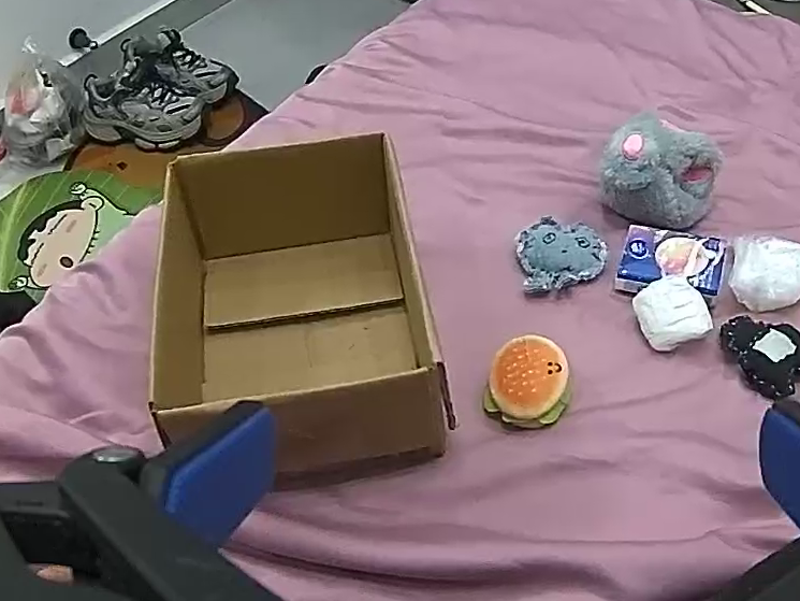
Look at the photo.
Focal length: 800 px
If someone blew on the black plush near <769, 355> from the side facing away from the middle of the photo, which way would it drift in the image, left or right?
Left.
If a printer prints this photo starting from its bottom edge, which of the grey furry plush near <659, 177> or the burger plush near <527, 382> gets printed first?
The burger plush.
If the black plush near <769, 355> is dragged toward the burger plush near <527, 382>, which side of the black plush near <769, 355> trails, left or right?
Right.
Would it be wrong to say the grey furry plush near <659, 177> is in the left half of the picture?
Yes.
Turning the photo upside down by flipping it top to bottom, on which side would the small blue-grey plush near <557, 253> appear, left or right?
Right.
